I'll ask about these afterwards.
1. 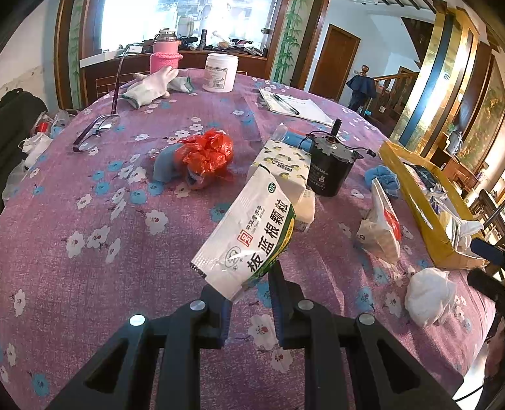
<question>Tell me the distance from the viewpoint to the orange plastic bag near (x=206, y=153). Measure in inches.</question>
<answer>7.5 inches</answer>
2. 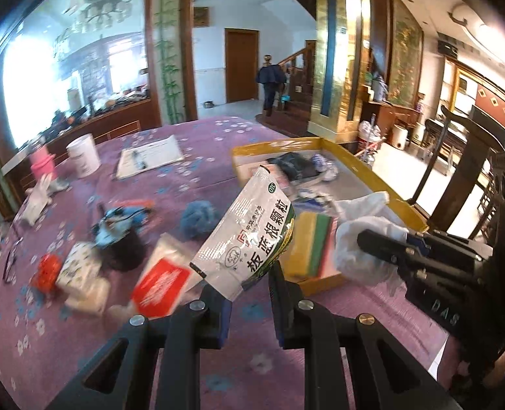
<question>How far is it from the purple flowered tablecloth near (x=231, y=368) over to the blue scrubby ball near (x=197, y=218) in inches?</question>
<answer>7.1 inches</answer>
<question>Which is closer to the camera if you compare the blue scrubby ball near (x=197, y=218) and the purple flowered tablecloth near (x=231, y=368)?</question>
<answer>the purple flowered tablecloth</answer>
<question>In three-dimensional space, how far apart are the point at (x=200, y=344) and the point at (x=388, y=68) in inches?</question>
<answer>134.9 inches</answer>
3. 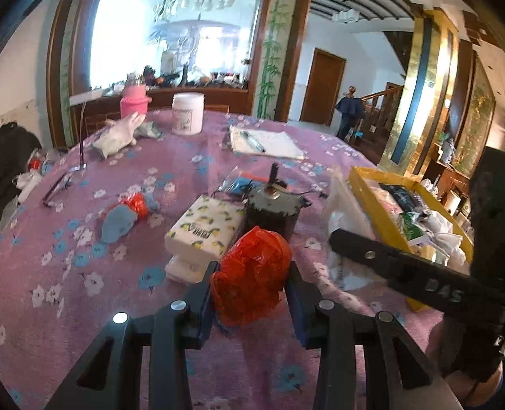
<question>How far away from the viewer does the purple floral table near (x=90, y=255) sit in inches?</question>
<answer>6.4 inches</answer>
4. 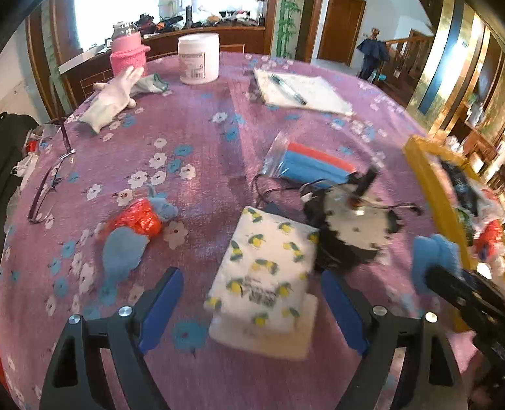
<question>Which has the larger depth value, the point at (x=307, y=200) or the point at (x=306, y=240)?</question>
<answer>the point at (x=307, y=200)</answer>
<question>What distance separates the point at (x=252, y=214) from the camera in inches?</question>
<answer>5.2 inches</answer>
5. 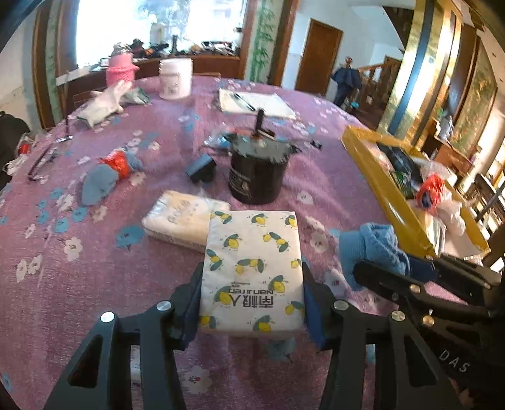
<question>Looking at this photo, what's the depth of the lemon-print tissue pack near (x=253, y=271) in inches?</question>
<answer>3.8 inches</answer>
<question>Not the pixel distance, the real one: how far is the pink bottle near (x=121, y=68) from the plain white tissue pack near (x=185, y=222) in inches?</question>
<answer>19.5 inches</answer>
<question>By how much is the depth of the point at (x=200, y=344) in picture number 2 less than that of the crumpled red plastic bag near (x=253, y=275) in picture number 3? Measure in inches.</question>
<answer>1.3 inches</answer>
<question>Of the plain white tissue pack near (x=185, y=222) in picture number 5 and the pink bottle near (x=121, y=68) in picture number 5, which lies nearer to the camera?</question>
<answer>the plain white tissue pack</answer>
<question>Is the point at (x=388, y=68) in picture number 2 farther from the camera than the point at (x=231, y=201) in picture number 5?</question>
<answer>yes</answer>
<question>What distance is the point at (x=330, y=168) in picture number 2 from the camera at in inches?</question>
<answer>13.9 inches</answer>
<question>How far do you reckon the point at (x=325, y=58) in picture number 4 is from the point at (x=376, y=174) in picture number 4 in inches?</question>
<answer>202.5 inches</answer>
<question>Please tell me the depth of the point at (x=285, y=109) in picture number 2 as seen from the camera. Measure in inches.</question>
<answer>125.5 inches</answer>
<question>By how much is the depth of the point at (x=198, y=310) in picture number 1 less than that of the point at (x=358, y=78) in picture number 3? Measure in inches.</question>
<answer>152.2 inches</answer>
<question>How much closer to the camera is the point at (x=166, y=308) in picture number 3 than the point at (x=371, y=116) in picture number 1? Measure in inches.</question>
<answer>109.8 inches</answer>
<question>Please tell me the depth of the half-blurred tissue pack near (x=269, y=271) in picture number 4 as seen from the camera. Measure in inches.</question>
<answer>4.3 inches</answer>
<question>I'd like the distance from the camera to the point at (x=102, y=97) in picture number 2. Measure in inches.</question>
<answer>33.3 inches</answer>
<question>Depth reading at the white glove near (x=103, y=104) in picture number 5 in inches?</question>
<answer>12.1 inches</answer>
